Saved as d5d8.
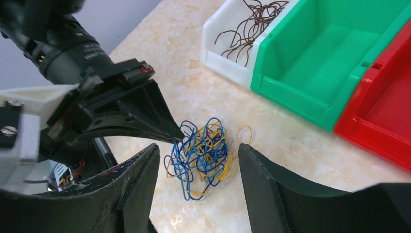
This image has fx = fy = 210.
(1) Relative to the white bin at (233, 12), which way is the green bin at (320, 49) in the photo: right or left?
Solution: right
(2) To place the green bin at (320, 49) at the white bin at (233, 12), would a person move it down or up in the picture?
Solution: up
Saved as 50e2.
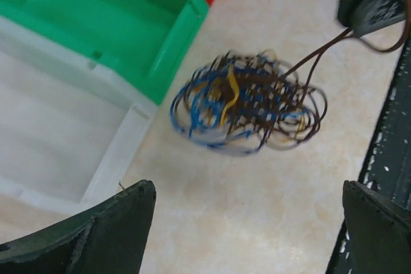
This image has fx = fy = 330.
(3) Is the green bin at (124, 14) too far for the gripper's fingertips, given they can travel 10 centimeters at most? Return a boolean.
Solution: True
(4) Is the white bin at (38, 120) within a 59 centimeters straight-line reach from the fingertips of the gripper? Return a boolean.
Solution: True
